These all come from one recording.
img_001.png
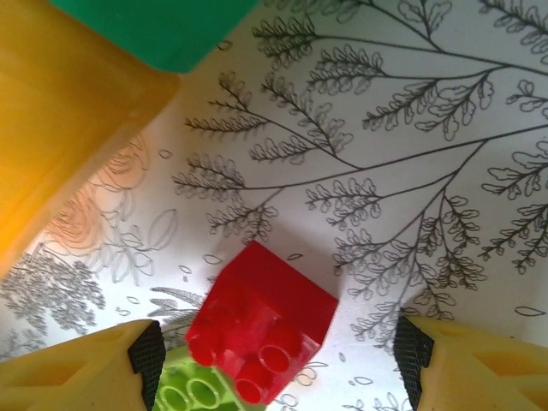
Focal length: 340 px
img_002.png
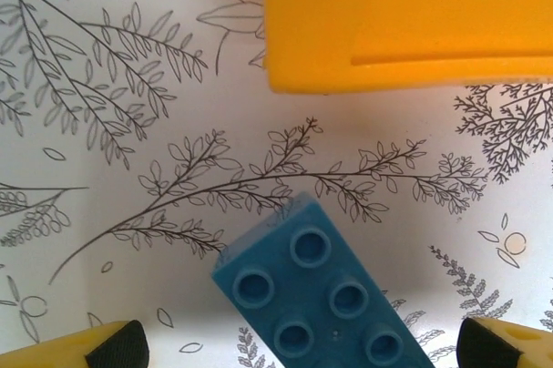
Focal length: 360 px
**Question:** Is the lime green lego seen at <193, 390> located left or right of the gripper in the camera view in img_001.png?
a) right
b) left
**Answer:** b

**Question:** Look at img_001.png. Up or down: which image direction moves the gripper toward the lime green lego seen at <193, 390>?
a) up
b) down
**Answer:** b

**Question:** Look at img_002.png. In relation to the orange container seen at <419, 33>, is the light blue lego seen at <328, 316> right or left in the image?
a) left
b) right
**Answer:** a

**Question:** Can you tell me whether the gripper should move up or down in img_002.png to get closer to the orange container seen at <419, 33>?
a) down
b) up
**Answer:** b

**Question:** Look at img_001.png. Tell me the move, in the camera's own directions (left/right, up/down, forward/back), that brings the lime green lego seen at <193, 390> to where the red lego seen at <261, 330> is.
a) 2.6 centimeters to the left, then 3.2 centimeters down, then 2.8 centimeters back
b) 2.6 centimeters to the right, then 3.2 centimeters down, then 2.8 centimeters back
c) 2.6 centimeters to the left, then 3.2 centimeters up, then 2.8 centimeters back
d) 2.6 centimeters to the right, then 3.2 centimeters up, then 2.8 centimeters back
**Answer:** d

